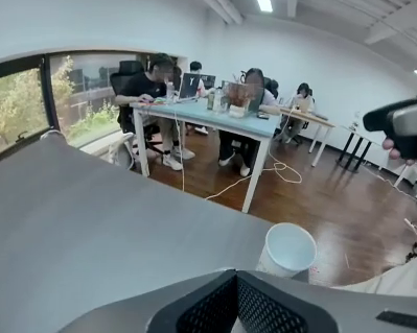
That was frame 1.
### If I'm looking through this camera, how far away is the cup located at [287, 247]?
0.20 m

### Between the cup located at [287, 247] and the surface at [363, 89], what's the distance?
4.66 m

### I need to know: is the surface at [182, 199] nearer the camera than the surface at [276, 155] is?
Yes

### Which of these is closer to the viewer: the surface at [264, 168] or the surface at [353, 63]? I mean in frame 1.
The surface at [264, 168]

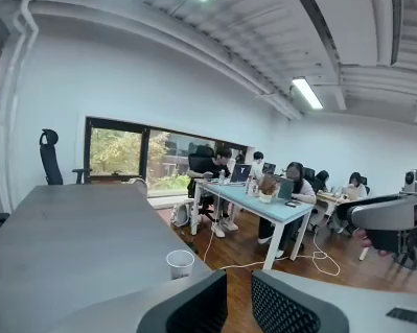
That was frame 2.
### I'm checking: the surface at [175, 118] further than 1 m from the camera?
Yes

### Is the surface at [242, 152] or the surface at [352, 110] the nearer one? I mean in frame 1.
The surface at [242, 152]

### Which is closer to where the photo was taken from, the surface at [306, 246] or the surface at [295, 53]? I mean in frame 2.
The surface at [306, 246]

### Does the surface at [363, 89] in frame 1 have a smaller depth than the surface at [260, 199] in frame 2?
No

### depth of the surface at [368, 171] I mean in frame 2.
2.50 m

